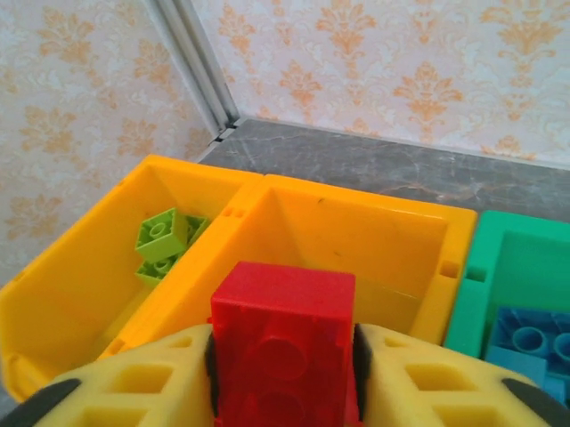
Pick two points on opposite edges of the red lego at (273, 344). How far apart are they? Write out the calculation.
Real size ≈ 3.2 cm
Edges: (213, 343), (352, 347)
Size in pixels = √((352 - 213)² + (347 - 343)²) = 139 px
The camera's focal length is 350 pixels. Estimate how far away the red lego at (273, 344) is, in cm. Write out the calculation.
Distance from the camera = focal length × real size / size in pixels = 350 × 3.2 / 139 = 8.1 cm
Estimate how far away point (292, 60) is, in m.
0.372
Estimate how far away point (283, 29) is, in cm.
35.1
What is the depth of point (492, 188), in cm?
25.8
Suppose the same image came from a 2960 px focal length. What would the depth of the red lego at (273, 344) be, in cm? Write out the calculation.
Distance from the camera = focal length × real size / size in pixels = 2960 × 3.2 / 139 = 68.1 cm
